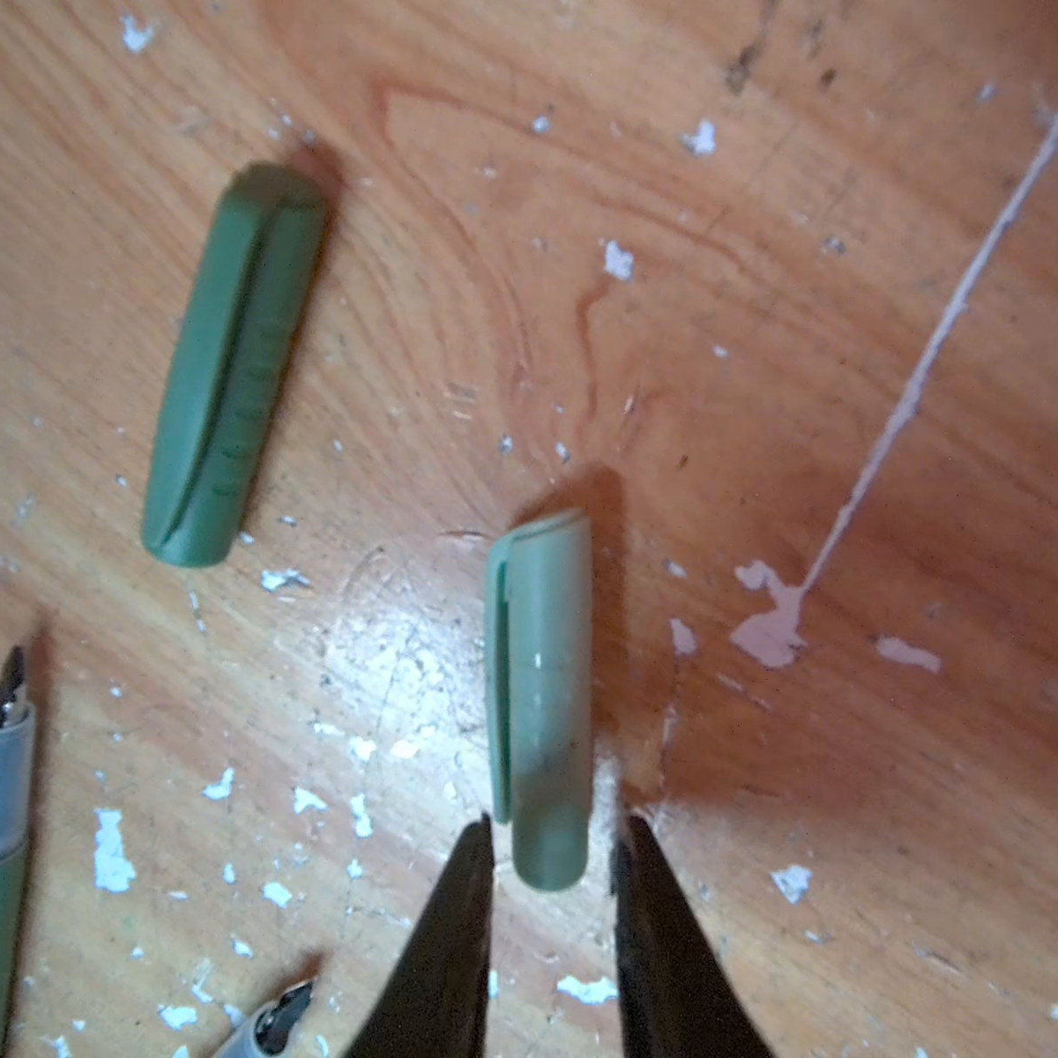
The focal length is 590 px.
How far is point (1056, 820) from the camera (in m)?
0.095
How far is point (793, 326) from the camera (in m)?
0.085
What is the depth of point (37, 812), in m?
0.126
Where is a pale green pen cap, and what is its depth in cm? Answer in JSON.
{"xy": [541, 556], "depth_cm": 8.5}
